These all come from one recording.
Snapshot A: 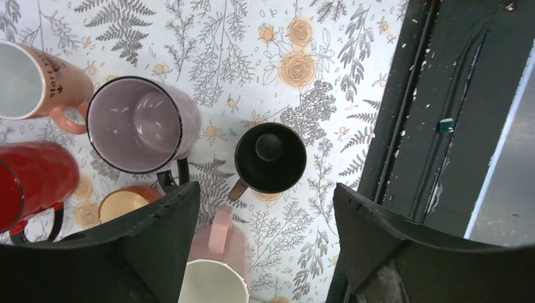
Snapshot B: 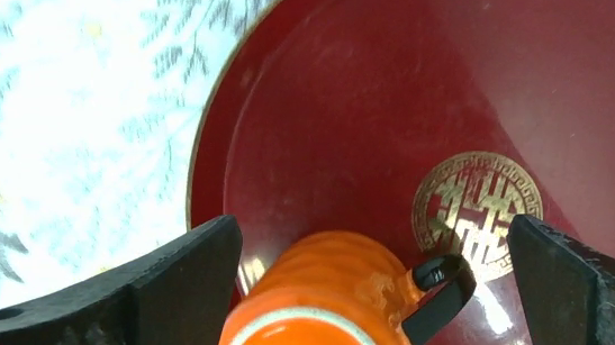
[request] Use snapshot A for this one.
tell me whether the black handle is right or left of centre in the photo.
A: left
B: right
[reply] A
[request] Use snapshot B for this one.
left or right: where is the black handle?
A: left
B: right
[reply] B
